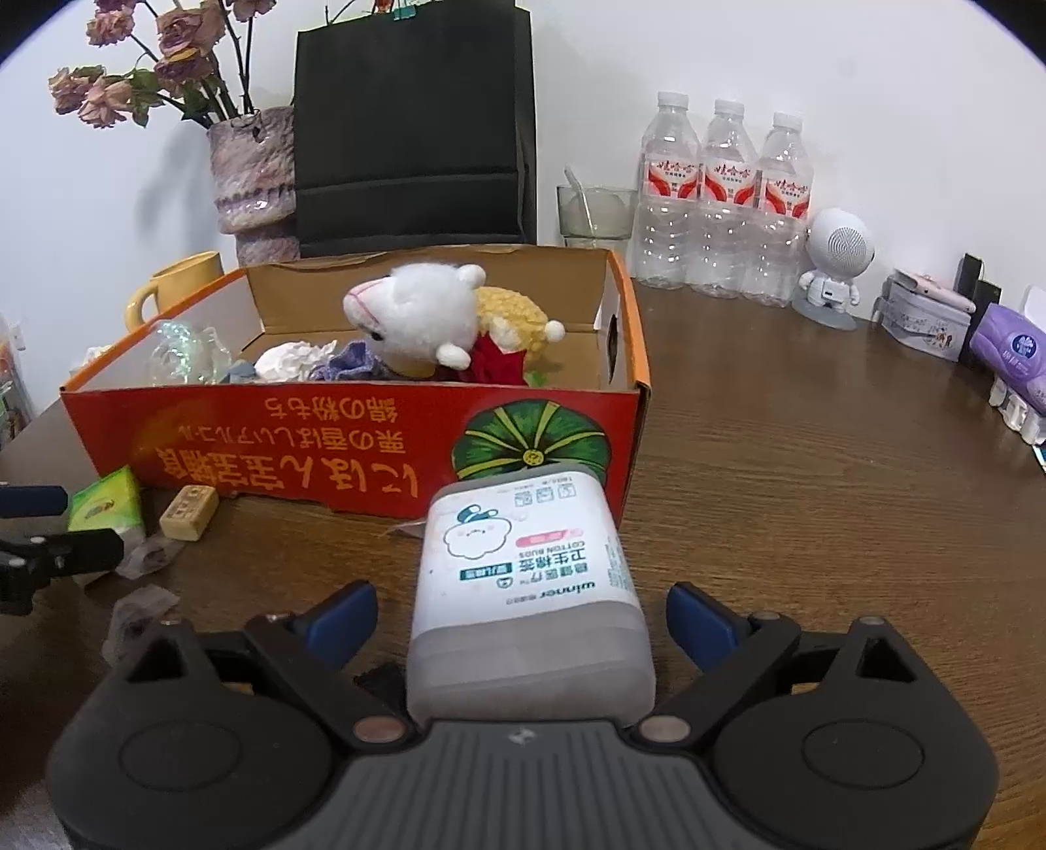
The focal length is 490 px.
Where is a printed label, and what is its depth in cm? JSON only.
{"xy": [535, 544], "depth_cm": 14.0}
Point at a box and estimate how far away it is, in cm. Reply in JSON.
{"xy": [361, 446], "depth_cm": 18.8}
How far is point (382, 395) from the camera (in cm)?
17.0
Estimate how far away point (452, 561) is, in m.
0.139
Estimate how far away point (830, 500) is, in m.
0.223
